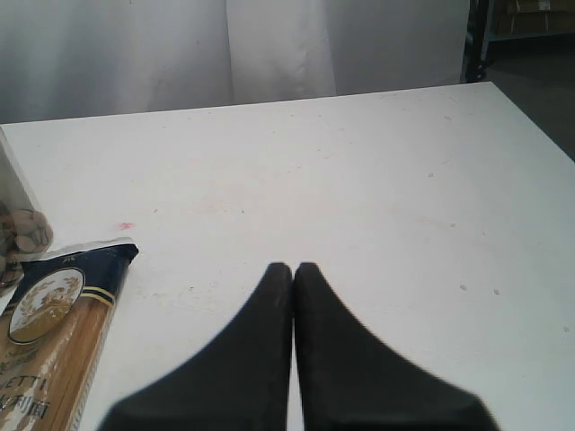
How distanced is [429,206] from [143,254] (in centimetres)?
27.0

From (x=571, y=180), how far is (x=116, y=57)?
0.634 metres

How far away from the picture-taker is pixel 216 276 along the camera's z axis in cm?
37.2

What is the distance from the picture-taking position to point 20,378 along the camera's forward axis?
281 mm

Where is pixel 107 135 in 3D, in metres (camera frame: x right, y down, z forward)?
(-0.236, -0.082, 0.587)

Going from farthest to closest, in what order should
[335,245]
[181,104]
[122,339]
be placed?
[181,104], [335,245], [122,339]

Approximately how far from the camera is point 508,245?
37.9 centimetres

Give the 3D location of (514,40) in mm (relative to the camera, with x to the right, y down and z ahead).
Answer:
(1152, -794, 2261)

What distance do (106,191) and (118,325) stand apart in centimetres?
18.9

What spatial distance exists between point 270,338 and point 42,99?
77.8 centimetres

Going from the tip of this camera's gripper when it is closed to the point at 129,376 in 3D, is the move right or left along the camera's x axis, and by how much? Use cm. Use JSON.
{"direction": "left", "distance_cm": 10.8}

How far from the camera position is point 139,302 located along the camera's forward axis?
0.354 metres

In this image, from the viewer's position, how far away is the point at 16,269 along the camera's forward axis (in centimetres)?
38.0

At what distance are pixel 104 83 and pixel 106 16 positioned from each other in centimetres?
10.4

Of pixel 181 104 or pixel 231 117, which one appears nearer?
pixel 231 117

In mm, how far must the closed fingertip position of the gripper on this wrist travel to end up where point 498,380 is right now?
232

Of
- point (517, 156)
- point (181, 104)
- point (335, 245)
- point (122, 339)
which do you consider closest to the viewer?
point (122, 339)

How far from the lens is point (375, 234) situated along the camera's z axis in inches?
15.70

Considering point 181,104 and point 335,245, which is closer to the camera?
point 335,245

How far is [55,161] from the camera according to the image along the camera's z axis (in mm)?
539

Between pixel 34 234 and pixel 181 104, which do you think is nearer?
pixel 34 234

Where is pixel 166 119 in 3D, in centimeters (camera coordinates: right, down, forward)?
(-16.5, -10.7, 61.1)

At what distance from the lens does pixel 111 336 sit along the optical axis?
0.331m

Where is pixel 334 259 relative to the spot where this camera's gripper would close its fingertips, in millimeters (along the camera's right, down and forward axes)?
(40, 19, 257)

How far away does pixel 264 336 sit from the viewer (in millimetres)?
80

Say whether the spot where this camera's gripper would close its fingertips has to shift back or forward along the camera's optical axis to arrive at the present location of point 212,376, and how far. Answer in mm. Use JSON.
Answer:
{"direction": "back", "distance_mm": 55}

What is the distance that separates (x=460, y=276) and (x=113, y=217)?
0.327 m
